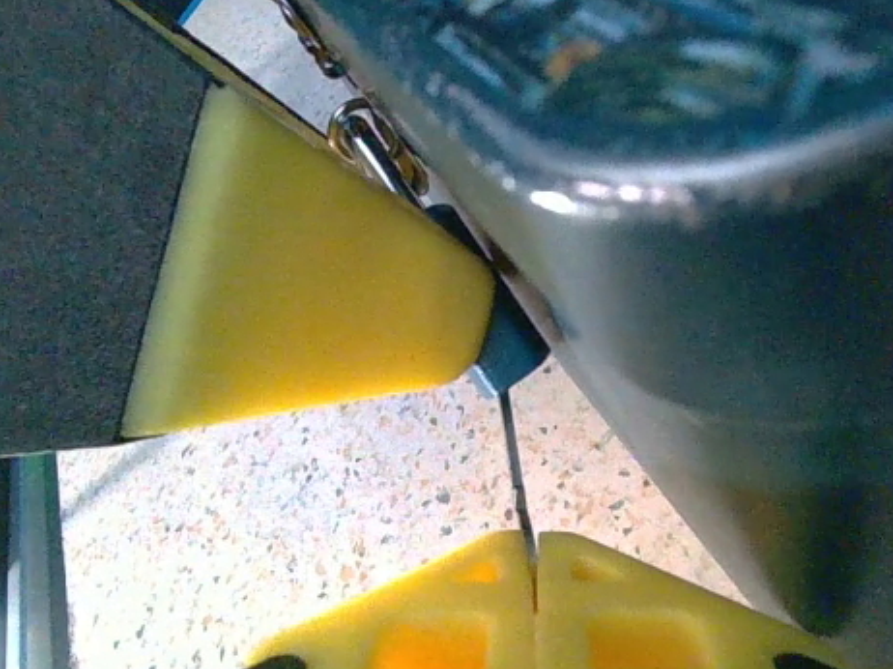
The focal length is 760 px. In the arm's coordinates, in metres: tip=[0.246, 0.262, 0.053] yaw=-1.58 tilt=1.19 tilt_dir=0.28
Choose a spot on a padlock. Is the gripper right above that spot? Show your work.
Padlock: pixel (499, 339)
Spot straight below the gripper: (700, 638)
Error right in the picture ≈ 0.005 m (measured parallel to the ground, though from here the point appears left of the landing spot)
Error up in the picture ≈ 0.024 m
Picture right, in the arm's axes = (cos(yaw), sin(yaw)) = (cos(-1.58), sin(-1.58)) = (-0.009, -1.000)
Picture up, in the arm's axes = (-sin(yaw), cos(yaw)) = (1.000, -0.009)
Move = error right × picture right + error up × picture up = 0.005 × (-0.009, -1.000) + 0.024 × (1.000, -0.009) = (0.024, -0.005) m
New position = tip + move = (0.246, 0.262) + (0.024, -0.005) = (0.270, 0.257) m
Distance to move = √(0.024² + (-0.005)²) = 0.025 m
Lined up (within 0.02 m)? 0.025 ≥ 0.02, so no
